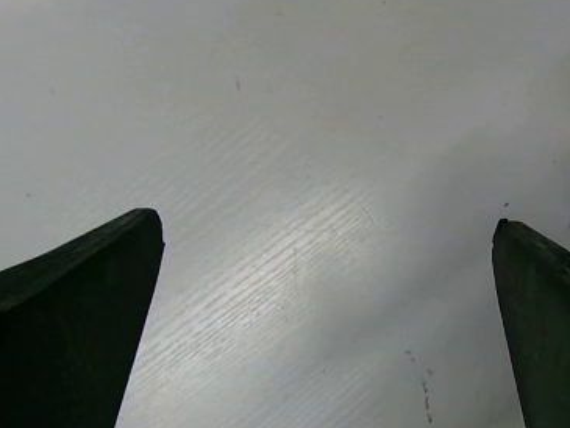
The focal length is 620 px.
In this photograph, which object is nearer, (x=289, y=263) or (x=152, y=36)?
(x=289, y=263)

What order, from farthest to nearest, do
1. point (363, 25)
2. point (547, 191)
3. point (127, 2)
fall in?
point (127, 2)
point (363, 25)
point (547, 191)

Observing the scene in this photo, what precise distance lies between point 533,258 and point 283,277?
24.3 cm

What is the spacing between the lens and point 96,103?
37.7 cm

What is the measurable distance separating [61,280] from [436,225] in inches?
10.42

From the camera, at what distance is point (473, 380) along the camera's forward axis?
332 mm

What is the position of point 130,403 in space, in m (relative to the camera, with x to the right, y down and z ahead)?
(-0.084, 0.104, 0.358)

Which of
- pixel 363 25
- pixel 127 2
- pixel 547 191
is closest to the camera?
pixel 547 191

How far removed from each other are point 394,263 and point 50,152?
21.3 centimetres

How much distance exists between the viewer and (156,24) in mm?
376

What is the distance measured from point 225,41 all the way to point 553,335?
11.99 inches

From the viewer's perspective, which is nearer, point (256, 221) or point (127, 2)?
point (256, 221)

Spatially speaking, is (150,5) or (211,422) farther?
(150,5)

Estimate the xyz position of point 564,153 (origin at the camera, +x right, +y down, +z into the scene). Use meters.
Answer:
(0.159, -0.034, 0.333)

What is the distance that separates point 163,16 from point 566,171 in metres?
0.257

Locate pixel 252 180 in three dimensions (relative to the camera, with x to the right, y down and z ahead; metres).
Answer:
(-0.018, -0.020, 0.359)

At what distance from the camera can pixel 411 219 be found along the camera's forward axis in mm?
343

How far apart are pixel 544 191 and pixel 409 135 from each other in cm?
8.2

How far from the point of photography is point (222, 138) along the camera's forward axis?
1.192ft

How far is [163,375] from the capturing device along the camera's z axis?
0.357 metres

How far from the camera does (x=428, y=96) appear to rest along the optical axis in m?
0.347

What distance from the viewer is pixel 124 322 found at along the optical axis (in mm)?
135

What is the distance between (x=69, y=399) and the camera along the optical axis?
11.1 centimetres
